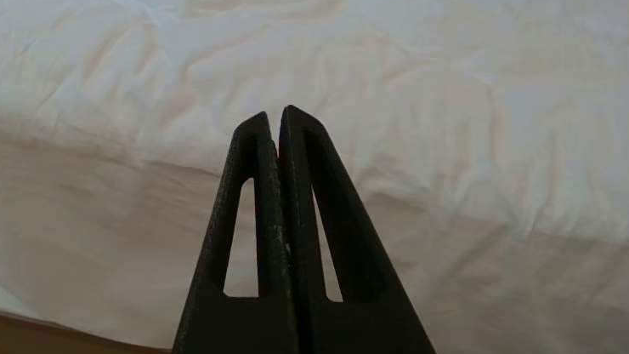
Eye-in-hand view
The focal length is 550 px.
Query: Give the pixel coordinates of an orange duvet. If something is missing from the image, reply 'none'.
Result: none
